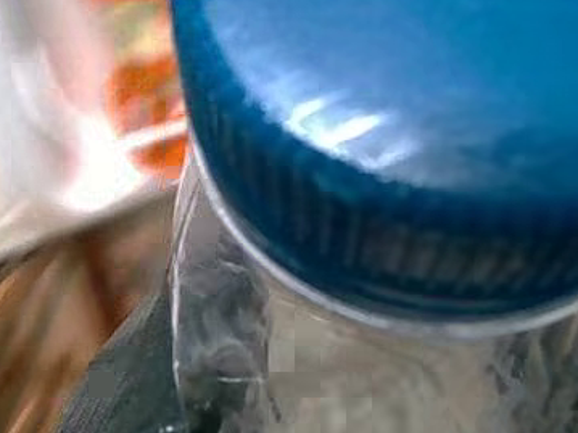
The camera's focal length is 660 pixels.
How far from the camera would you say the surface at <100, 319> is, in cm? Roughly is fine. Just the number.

53

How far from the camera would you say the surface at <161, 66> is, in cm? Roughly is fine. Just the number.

30

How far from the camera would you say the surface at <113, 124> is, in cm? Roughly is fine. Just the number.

31

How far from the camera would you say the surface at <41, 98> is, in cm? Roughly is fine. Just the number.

29

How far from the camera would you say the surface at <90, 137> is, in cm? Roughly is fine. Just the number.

30

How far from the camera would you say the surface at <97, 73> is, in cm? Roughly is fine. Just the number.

30

